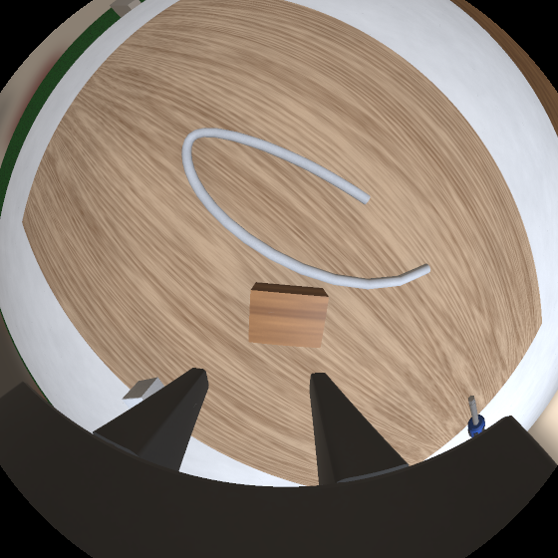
Is the block near x=287, y=315 to your left, gripper-wise? nope
Is the screwdriver to your left, gripper-wise? nope
Is pixel x=414, y=242 to your left, gripper-wise? nope
Is pixel x=443, y=139 to your left, gripper-wise? nope
Is pixel x=315, y=112 to your left, gripper-wise? nope
